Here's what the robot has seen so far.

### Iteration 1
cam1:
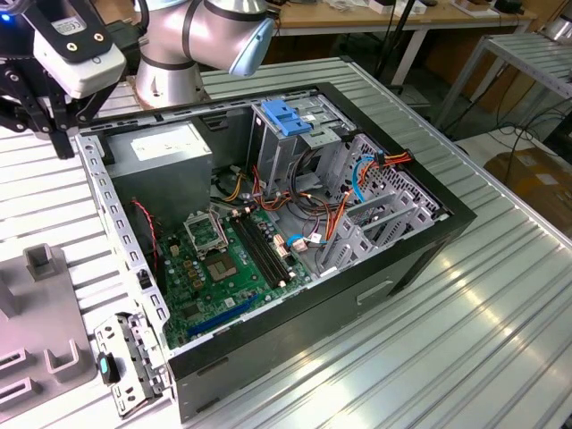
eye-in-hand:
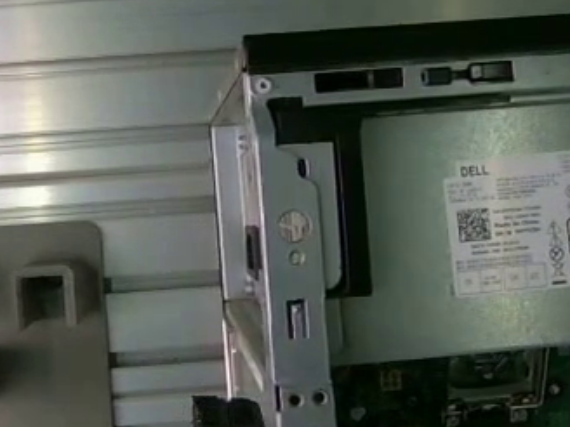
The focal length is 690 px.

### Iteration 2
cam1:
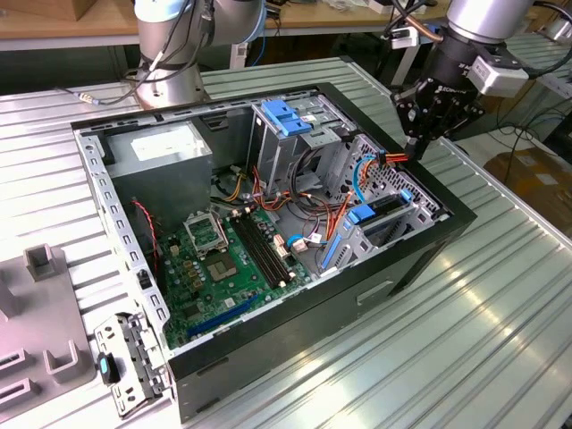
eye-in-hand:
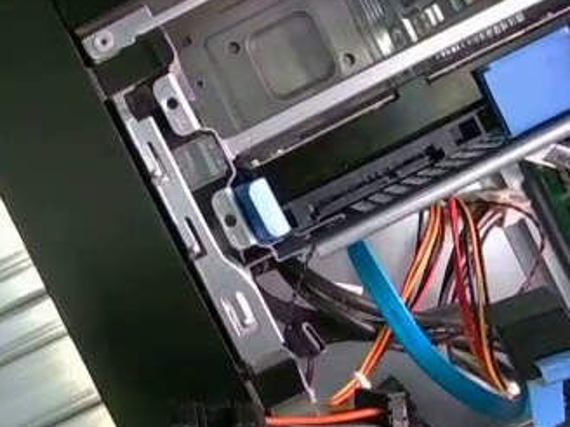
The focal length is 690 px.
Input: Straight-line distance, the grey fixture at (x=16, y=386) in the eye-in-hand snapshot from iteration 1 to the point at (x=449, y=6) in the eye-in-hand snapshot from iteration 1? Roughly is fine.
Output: ~0.31 m
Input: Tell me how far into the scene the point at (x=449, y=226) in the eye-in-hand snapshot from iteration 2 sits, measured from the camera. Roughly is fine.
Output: ~0.30 m
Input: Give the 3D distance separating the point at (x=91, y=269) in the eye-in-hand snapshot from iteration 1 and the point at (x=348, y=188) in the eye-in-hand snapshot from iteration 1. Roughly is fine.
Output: ~0.20 m
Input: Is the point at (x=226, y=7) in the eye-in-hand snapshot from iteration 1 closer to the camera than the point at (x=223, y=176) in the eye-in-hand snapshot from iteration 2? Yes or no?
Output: No
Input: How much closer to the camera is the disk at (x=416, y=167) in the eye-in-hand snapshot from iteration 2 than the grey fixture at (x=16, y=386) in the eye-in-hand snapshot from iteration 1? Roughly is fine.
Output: 0.15 m
